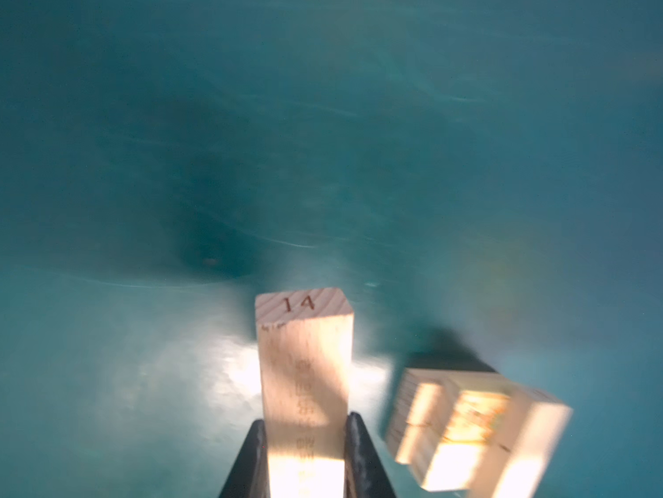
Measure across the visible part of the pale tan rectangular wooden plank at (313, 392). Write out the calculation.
True span ~ 2.4 cm
Edges: (262, 392), (348, 392)
Apparent span = 348 - 262 = 86 px
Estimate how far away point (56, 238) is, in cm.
11.0
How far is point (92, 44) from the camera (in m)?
0.099
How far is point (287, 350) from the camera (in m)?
0.077
